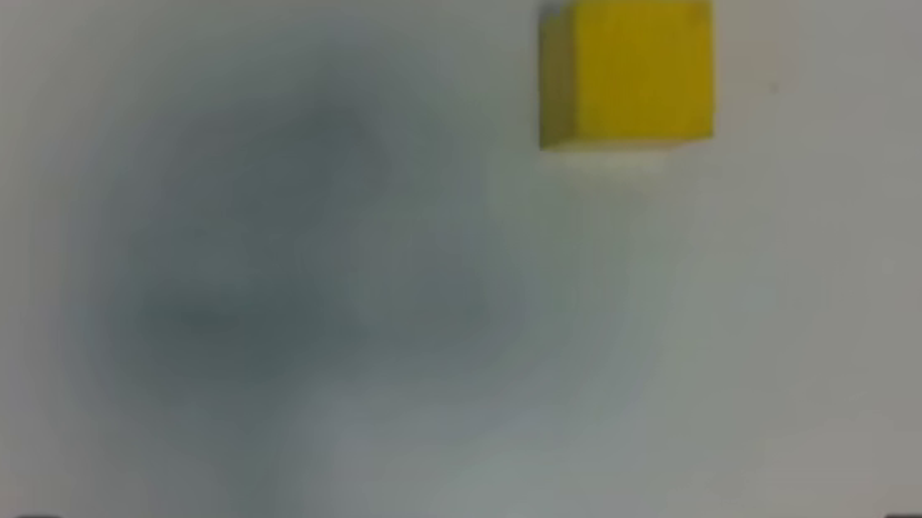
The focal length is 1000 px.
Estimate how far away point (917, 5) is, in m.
0.338
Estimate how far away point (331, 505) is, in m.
0.306
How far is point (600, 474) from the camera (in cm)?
32.0
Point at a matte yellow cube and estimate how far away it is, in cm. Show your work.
Pixel: (625, 58)
Endpoints: (540, 71), (713, 71)
Size in the image = 713 - 540 = 173 px
Actual size ~ 5.2 cm
Depth = focal length * actual size / size in the image = 1000 * 5.2 / 173 = 30.1 cm
